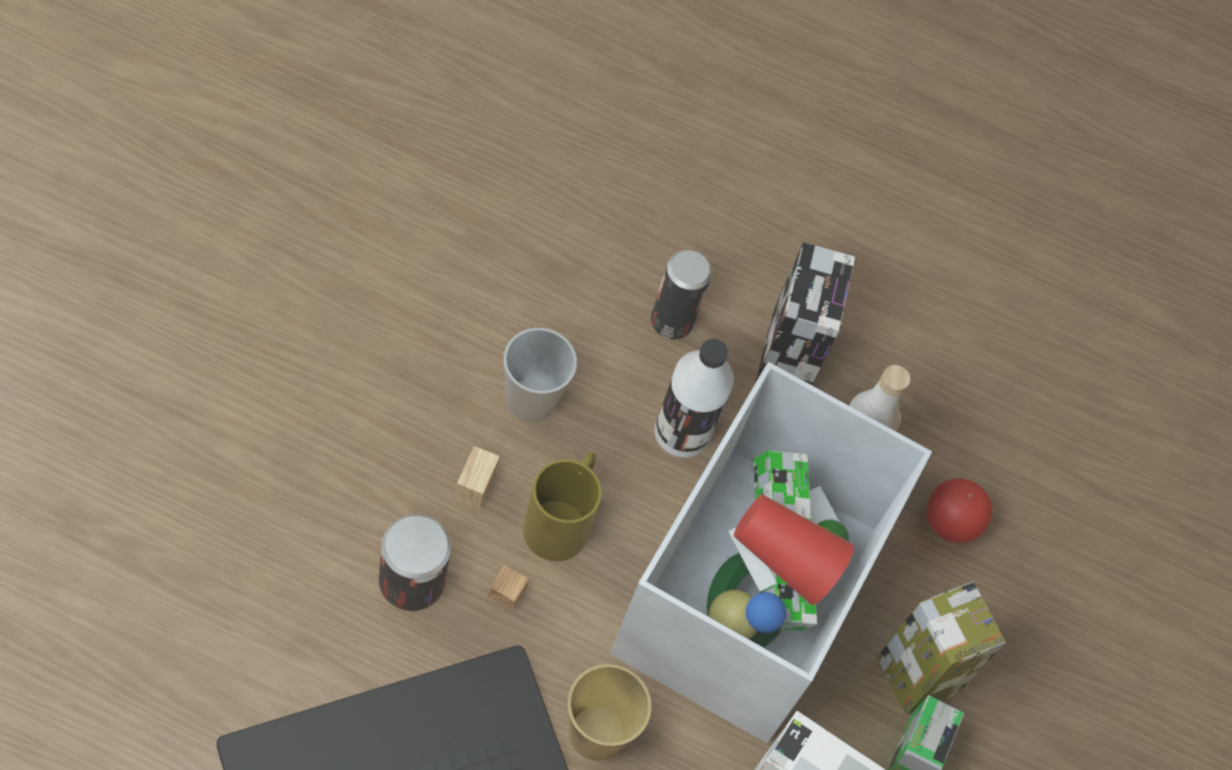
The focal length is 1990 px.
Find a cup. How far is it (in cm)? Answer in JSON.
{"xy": [537, 372], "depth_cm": 234.0}
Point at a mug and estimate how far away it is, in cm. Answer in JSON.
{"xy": [562, 500], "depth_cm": 228.5}
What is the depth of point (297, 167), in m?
2.443
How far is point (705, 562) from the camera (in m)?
2.280
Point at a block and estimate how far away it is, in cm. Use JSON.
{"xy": [476, 477], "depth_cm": 224.2}
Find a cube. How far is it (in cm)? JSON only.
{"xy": [508, 587], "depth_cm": 220.3}
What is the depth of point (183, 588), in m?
2.184
